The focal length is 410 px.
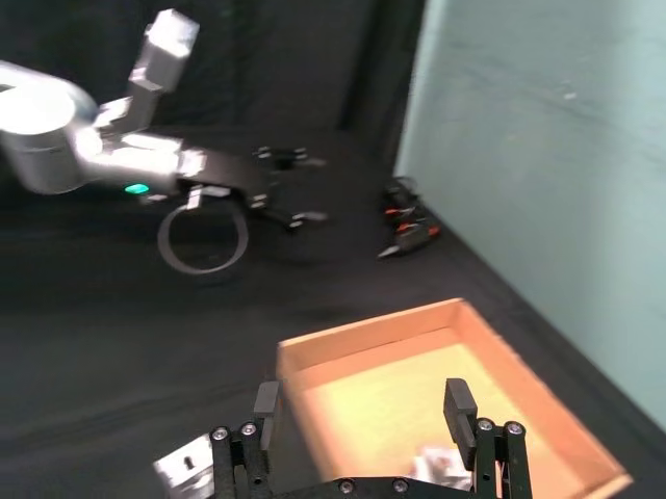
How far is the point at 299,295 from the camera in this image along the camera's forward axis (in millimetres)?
455

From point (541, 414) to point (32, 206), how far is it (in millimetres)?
602

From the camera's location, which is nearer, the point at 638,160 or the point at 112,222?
the point at 112,222

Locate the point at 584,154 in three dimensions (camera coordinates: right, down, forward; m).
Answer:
(0.439, -0.168, 0.708)

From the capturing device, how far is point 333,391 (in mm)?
363

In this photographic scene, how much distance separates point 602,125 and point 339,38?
539 millimetres

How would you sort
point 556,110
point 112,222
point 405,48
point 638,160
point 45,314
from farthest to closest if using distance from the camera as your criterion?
point 405,48, point 556,110, point 638,160, point 112,222, point 45,314

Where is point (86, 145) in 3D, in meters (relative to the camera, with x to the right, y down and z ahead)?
(-0.220, -0.095, 0.365)

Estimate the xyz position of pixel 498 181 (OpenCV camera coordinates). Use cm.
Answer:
(36.4, -15.1, 89.1)

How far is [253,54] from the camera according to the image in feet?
2.731

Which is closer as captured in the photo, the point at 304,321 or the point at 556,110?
the point at 304,321

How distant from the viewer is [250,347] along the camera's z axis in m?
0.387

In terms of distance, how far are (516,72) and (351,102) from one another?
1.187ft

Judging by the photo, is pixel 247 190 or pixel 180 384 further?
pixel 247 190

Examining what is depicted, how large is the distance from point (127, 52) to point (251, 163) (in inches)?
22.00

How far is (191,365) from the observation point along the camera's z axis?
0.361 metres

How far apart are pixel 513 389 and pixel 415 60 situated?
867 millimetres

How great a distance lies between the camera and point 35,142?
346 millimetres

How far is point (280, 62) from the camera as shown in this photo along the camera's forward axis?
0.859 m

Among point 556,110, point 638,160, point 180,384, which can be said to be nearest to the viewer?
point 180,384

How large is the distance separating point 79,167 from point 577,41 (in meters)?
0.783

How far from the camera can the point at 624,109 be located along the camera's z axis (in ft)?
2.100

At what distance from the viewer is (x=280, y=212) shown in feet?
1.330
